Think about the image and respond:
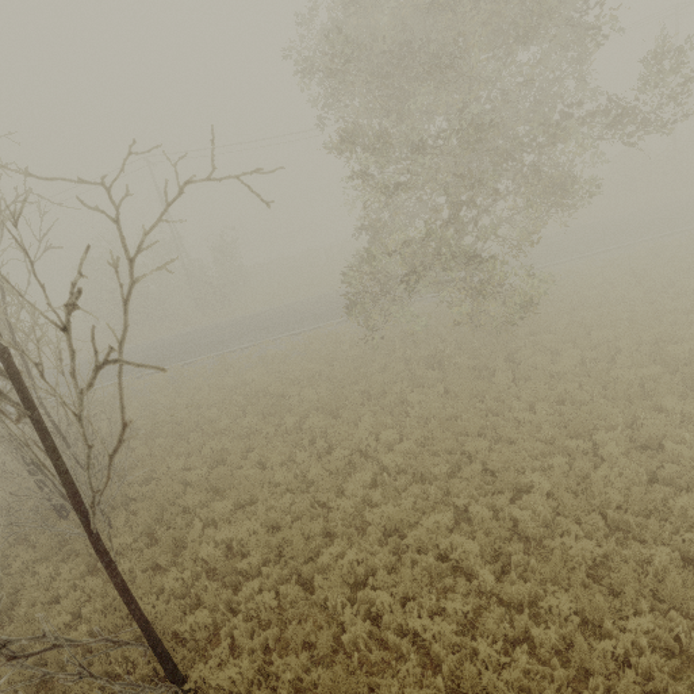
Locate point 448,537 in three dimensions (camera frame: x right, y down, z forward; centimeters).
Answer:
(201, 388, 871)

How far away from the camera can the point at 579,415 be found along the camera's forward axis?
11.1m

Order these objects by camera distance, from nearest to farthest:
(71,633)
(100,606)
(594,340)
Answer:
(71,633)
(100,606)
(594,340)

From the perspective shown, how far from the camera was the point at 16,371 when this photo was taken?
196 inches

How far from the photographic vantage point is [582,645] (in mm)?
6224

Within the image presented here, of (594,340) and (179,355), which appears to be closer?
(594,340)

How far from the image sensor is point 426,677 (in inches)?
257

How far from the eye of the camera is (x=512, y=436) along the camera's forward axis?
11269 mm

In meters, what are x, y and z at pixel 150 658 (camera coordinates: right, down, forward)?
(-3.60, 5.70, 7.33)

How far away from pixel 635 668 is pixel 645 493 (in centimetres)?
390

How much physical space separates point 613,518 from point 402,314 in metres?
9.35

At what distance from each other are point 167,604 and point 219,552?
1418 mm

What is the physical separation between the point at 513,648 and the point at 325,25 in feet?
64.4

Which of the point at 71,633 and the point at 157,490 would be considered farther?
the point at 157,490

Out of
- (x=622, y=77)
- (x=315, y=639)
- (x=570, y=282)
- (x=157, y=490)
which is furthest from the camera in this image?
(x=622, y=77)

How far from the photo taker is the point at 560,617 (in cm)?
683

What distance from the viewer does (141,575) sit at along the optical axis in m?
9.14

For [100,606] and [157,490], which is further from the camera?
[157,490]

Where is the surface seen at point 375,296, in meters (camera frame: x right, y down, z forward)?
(1.01, -1.84, 16.80)

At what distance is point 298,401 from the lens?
15949mm
